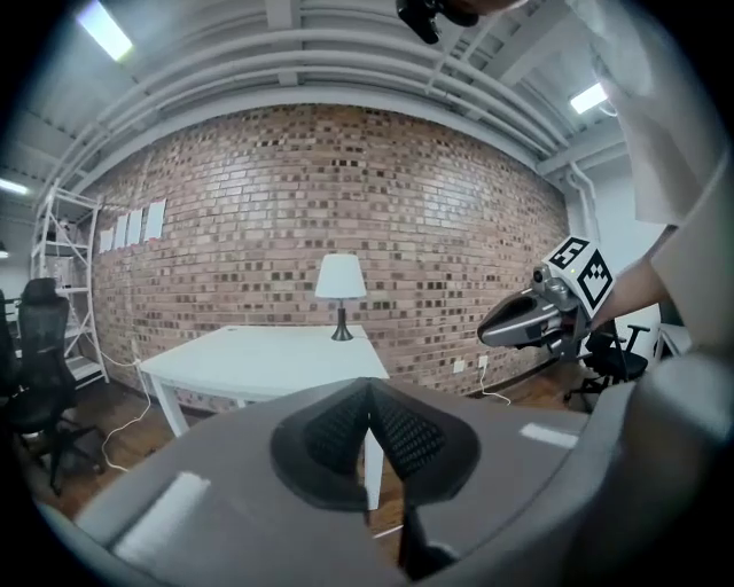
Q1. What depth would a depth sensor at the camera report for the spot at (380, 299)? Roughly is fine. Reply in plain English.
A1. From the lens, the spot at (380, 299) is about 103 cm away.

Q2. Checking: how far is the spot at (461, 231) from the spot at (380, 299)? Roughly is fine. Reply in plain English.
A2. The distance of the spot at (461, 231) from the spot at (380, 299) is about 78 cm.

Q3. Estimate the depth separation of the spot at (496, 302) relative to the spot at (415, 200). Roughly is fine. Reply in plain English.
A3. Relative to the spot at (415, 200), the spot at (496, 302) is further back by 16 cm.

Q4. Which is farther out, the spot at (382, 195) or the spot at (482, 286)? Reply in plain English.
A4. From the camera's viewpoint, the farther of the spot at (382, 195) and the spot at (482, 286) is the spot at (482, 286).

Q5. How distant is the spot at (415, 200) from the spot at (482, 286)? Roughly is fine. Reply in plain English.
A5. The spot at (482, 286) and the spot at (415, 200) sit about 80 cm from each other.

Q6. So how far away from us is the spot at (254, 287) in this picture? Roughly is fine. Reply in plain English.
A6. Along the camera's viewing axis, the spot at (254, 287) is 90 cm out.

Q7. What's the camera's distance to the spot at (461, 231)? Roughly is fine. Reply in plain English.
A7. The camera is separated from the spot at (461, 231) by 112 cm.

